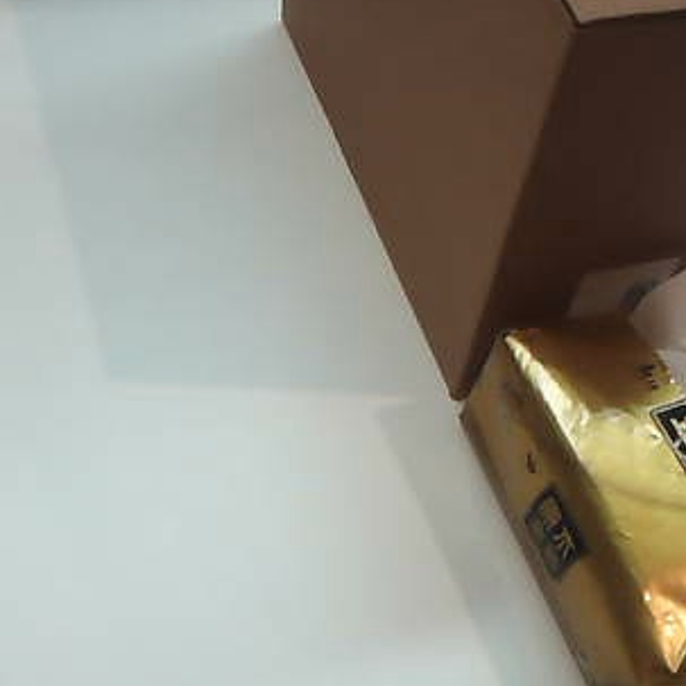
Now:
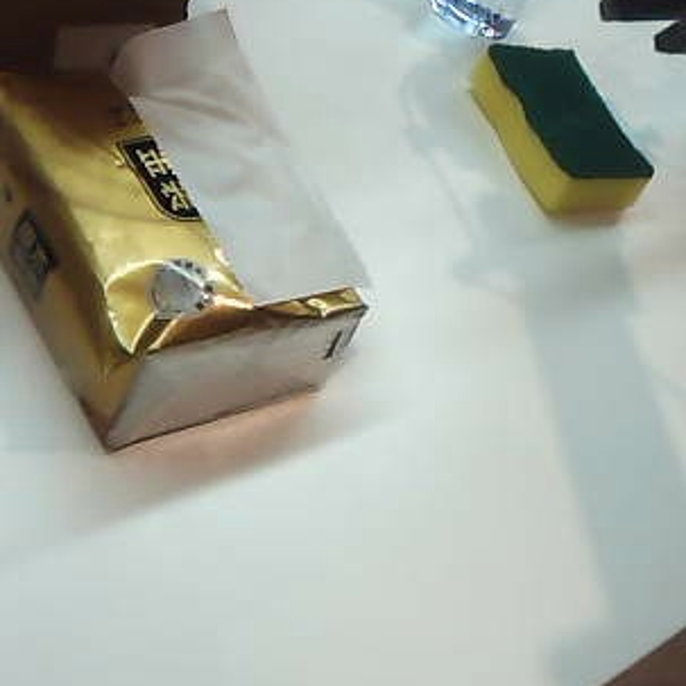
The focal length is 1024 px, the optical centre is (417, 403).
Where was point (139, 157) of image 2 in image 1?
[675, 428]
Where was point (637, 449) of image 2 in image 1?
out of view
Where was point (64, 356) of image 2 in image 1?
[582, 644]
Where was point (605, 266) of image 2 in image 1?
out of view
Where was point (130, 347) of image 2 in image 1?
[674, 666]
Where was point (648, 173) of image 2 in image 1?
out of view
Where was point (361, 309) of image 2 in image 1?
out of view
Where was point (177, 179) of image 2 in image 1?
out of view
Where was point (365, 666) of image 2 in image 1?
out of view
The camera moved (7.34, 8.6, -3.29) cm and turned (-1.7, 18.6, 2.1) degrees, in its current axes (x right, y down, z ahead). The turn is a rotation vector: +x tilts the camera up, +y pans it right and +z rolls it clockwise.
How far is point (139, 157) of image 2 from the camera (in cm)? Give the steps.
In image 1: (675, 428)
Lens distortion: small
Corrected for the turn = (675, 428) rotated by (1.7, -18.6, -2.1) degrees = (337, 394)
Disparity in y = 394 - 157 = 237 px
Pixels from centre = 394 - 403 = -9 px
Depth = (focal length * move down - pixels from centre * move ahead) / disparity = (1024 * 8.6 - (-9) * (-3.29)) / 237 = (8806.4 - 29.61) / 237 = 8776.79 / 237 = 37.0 cm
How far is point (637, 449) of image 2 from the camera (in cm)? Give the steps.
In image 1: out of view, so can't triangulate
Estimated depth: about 49.5 cm
